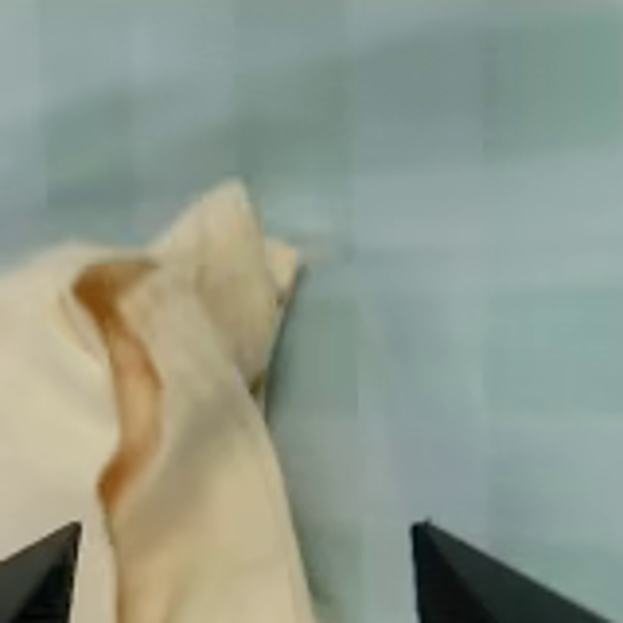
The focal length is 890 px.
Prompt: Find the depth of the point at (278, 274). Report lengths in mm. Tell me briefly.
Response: The depth of the point at (278, 274) is 302 millimeters.

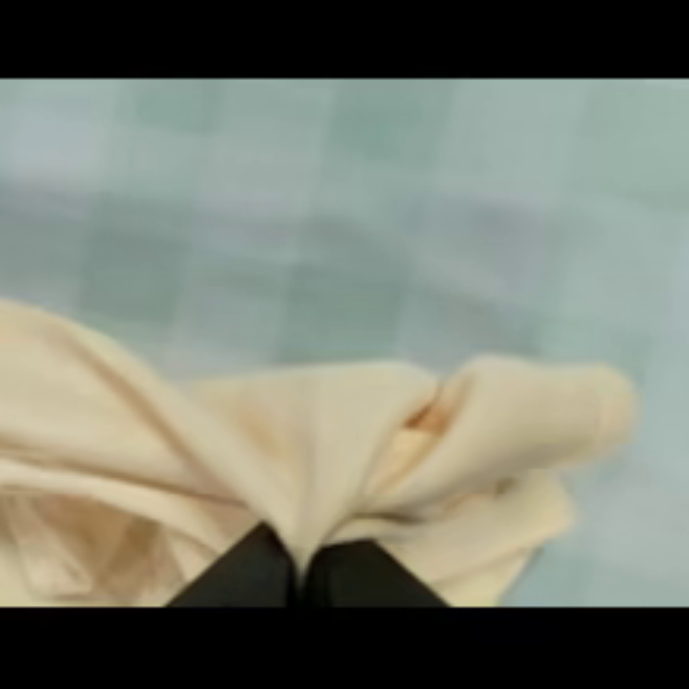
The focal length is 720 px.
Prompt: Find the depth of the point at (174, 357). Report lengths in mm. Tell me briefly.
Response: The depth of the point at (174, 357) is 261 millimeters.

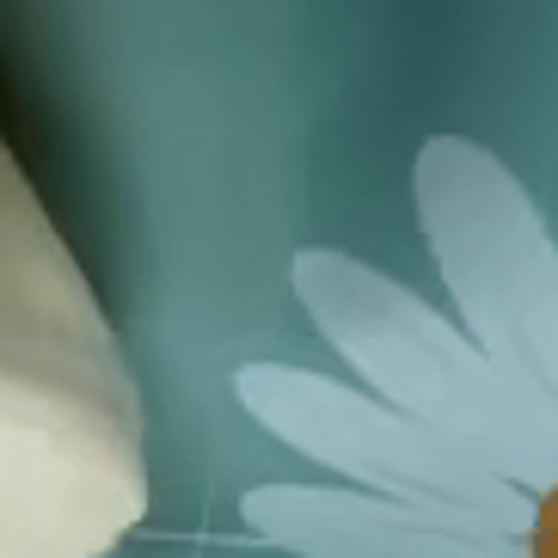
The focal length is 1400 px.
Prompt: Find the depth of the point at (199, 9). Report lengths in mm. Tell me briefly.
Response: The depth of the point at (199, 9) is 172 millimeters.

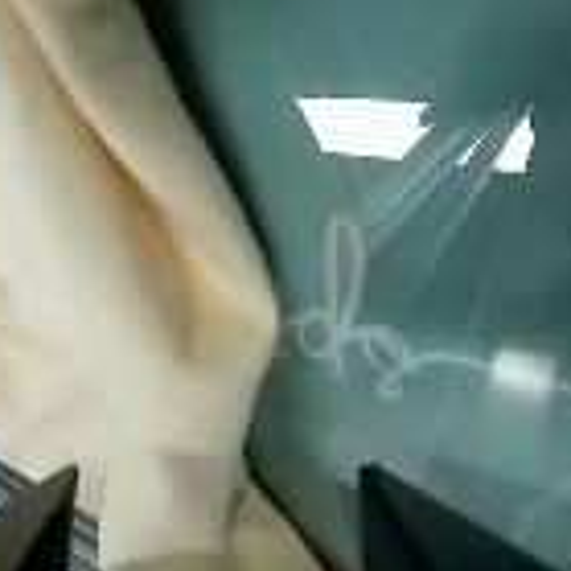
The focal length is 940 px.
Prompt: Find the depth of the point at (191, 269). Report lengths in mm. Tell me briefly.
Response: The depth of the point at (191, 269) is 189 millimeters.

